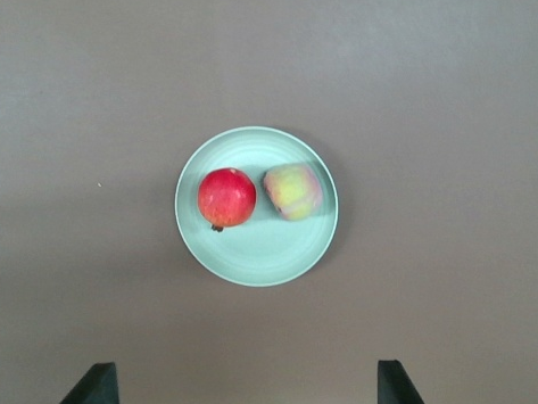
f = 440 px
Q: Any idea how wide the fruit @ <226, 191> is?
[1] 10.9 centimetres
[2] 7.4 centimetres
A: 2
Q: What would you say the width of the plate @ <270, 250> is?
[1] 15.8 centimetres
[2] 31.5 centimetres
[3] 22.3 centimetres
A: 3
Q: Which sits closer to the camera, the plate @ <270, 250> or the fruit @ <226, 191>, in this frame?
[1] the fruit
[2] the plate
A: 1
